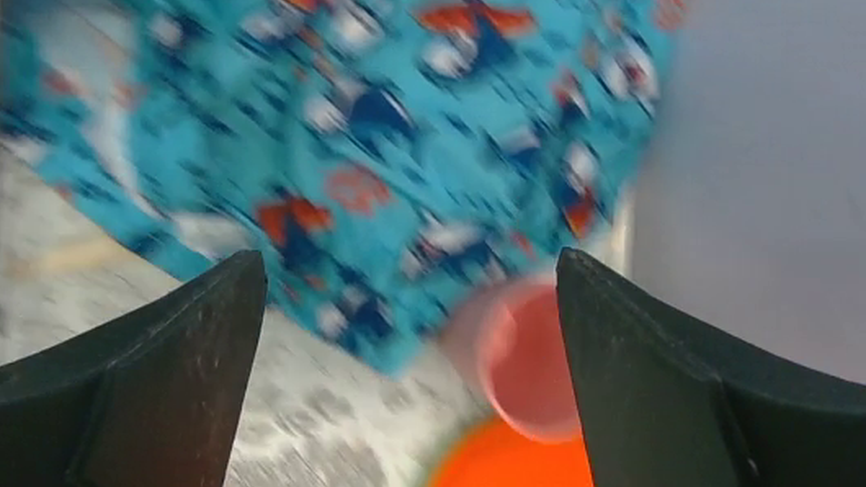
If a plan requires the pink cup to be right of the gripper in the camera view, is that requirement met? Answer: yes
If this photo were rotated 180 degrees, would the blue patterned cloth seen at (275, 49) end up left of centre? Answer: no
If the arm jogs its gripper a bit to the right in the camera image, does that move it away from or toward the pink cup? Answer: toward
